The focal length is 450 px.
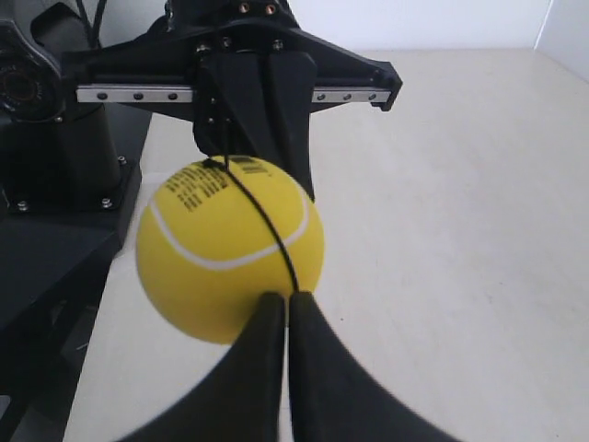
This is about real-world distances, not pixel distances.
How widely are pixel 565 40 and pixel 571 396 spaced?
2.406 feet

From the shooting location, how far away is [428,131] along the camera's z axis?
616 mm

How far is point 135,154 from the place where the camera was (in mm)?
527

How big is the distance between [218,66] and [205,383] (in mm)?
142

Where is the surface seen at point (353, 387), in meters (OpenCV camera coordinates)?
(0.010, 0.030, 0.074)

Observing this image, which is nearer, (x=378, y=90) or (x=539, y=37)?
(x=378, y=90)

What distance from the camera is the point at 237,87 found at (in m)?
0.185

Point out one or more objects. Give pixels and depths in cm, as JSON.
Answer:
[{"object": "ball", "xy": [226, 249], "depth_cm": 11.3}]

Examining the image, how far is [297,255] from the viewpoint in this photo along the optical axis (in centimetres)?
12.0

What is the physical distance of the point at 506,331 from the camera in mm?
353

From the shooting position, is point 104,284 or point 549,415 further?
point 104,284

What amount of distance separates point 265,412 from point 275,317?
0.110 ft

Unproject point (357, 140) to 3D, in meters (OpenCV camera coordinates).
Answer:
(0.083, -0.079, 0.586)

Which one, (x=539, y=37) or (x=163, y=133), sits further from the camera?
(x=539, y=37)

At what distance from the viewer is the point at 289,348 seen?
0.314ft

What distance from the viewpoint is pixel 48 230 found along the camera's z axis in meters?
0.398

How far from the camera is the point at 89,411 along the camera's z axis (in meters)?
0.288

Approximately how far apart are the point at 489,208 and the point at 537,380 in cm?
20.2
